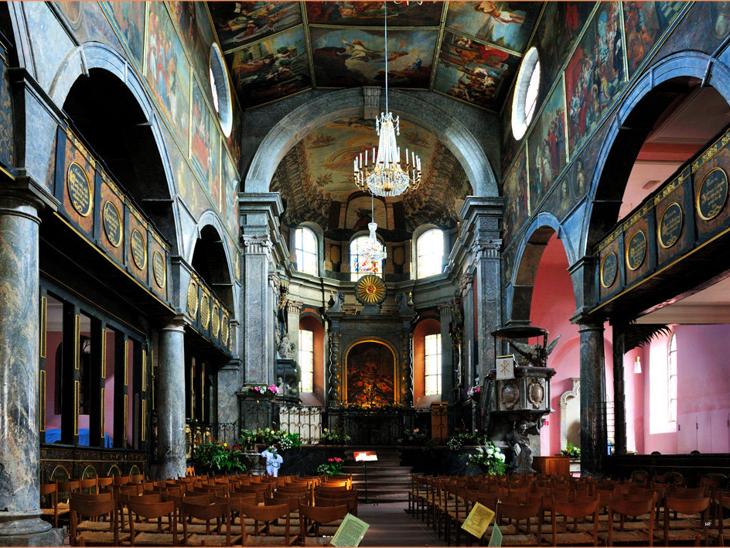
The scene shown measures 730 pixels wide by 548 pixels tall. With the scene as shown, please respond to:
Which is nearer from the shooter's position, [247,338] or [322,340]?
[247,338]

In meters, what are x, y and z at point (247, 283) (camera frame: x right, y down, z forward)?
(-3.27, 0.27, 20.90)

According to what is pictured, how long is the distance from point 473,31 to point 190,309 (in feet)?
33.1

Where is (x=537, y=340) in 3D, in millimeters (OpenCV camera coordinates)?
(5006, 1938, 21631)

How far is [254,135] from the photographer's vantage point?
2184 centimetres

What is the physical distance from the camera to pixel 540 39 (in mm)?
17747

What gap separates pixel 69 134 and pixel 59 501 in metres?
4.42

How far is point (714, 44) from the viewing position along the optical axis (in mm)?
9183

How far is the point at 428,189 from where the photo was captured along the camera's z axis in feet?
95.5

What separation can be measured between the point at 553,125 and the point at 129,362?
10414 mm

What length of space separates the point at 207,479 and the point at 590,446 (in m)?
7.23

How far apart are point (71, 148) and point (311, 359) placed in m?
23.0

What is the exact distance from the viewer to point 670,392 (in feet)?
71.2

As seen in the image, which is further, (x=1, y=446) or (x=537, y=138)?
(x=537, y=138)

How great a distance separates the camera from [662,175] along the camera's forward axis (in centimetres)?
1674

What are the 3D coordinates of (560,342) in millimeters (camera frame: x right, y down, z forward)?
(5900, 2068, 22561)

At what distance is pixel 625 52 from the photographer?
12.4 meters

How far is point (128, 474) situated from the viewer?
40.6 ft

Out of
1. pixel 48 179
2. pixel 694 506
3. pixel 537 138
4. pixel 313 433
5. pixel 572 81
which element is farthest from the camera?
pixel 313 433

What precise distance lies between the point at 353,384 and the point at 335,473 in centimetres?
1481

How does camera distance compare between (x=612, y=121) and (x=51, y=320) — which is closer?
(x=612, y=121)

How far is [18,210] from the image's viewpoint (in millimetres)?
6921

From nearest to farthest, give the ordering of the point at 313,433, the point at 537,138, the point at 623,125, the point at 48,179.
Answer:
1. the point at 48,179
2. the point at 623,125
3. the point at 537,138
4. the point at 313,433
